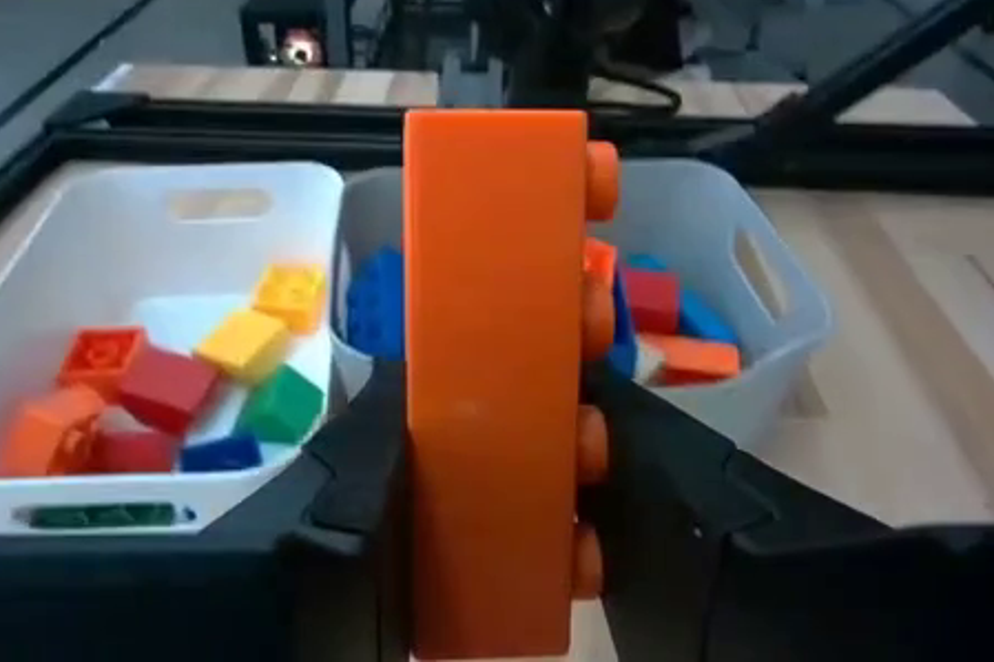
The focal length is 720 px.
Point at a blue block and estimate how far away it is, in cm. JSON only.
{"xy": [229, 452], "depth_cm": 28.4}
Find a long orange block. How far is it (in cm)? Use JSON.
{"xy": [494, 162], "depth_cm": 7.7}
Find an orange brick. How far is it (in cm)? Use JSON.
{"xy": [700, 361], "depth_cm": 30.5}
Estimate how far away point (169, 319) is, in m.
0.384
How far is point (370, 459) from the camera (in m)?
0.072
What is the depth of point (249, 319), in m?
0.354
